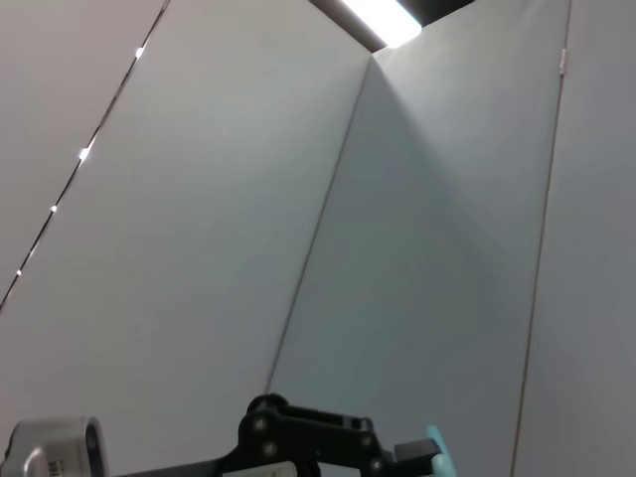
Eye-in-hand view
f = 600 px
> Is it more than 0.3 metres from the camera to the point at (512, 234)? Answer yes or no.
yes
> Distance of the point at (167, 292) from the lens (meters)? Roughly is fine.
0.81 metres
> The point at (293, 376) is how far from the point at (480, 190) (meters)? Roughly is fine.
0.36 metres
